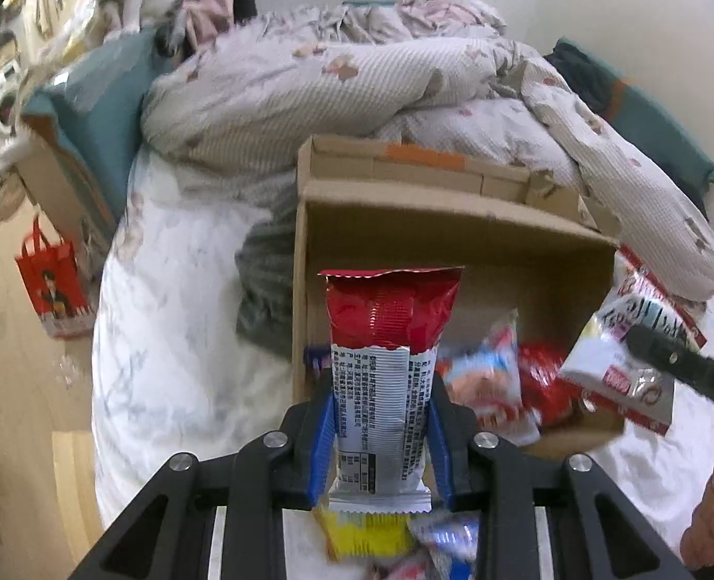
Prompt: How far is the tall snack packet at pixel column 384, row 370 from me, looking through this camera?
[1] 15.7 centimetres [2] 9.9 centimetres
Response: [2]

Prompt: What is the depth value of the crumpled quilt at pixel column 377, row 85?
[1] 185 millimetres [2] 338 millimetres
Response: [2]

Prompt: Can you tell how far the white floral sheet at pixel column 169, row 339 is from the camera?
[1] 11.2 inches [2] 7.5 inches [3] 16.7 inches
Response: [1]

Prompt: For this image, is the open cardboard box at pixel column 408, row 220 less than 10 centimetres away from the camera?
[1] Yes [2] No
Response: [2]

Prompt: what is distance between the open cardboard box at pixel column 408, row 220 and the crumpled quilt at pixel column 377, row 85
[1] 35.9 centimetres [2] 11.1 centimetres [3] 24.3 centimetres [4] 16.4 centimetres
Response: [3]

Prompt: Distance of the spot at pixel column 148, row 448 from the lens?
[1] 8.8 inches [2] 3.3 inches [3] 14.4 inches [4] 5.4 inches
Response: [1]

